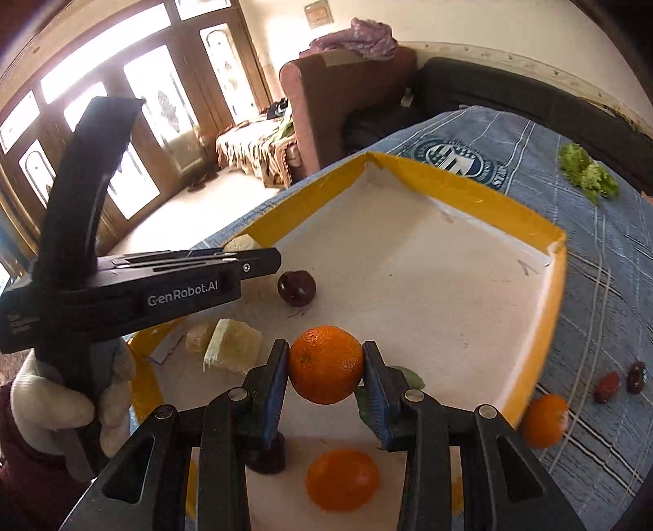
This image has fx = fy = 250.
<question>how far away is the dark plum near (297, 287) from the camera in this shot
In metres, please. No need to be exact. Number only.</question>
<answer>0.18</answer>
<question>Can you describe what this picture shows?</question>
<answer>A black gripper holds a small orange fruit over a white tray with yellow edges, with more fruit pieces in and around it and a sofa and glass-paned doors in the background.</answer>
<question>camera to the spot at pixel (442, 238) distance pls
In metres, please. No need to be exact. Number only.</question>
<answer>0.20</answer>
<question>I want to know how far the orange near (327, 370) is from the camera. In metres, please. No need to be exact. Number only.</question>
<answer>0.10</answer>
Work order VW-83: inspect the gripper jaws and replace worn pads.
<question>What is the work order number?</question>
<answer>VW-83</answer>
<question>Is it the spot at pixel (402, 105) or the tray near (408, 262) that's closer to the camera?</question>
<answer>tray near (408, 262)</answer>
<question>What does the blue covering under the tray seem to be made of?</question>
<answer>Fabric</answer>
